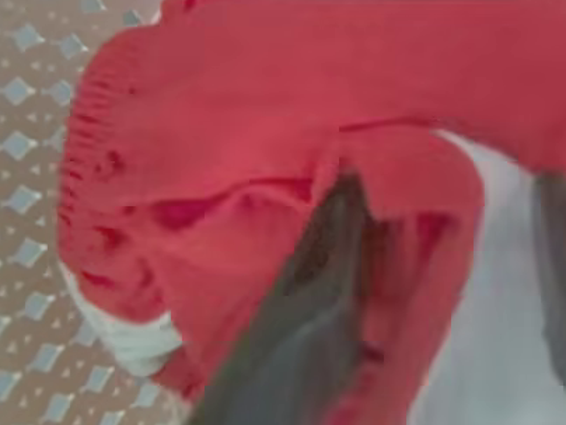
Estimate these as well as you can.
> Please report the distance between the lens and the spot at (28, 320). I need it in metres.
0.164m.
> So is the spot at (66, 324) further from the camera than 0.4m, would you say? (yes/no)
No.
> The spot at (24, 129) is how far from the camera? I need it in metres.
0.159m.
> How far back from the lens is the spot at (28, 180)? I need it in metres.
0.162m.
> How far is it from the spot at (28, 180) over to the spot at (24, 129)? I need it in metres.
0.011m.
